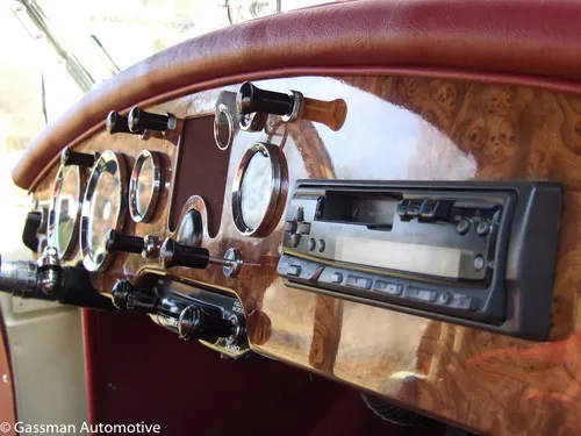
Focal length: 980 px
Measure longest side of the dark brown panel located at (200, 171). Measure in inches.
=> Best guess, 3.5in.
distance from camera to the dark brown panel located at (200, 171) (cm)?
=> The depth is 73.8cm.
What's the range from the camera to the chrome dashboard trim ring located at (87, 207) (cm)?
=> It's 90.8cm away.
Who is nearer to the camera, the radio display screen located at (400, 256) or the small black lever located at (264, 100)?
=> The radio display screen is the nearer one.
